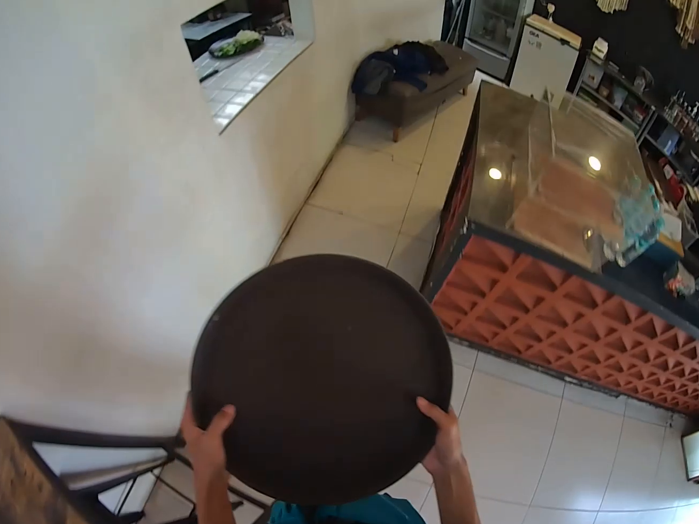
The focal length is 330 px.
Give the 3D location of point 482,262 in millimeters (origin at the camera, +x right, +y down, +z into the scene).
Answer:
(434, 2, 1007)

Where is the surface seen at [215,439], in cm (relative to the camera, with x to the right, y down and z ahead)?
(-15.9, 22.1, 33.7)

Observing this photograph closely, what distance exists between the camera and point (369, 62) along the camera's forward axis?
1.929 m

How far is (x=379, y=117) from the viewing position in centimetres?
223.8

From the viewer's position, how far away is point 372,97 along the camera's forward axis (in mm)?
1990

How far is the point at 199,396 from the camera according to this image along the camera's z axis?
1.181ft

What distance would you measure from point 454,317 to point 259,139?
3.749 feet

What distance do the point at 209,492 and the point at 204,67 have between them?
152.2 cm

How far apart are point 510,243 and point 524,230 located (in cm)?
10.3

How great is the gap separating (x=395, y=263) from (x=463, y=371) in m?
0.676

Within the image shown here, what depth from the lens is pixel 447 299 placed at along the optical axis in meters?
1.324

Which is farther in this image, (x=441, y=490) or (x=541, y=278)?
(x=541, y=278)

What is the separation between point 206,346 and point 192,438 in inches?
5.02

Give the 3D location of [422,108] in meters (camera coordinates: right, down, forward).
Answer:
(0.545, -1.073, 2.105)

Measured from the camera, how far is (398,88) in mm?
1887

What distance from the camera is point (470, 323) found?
141.9cm

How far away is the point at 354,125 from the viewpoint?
2249 millimetres

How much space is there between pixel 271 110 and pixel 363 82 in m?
1.036

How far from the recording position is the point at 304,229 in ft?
6.203
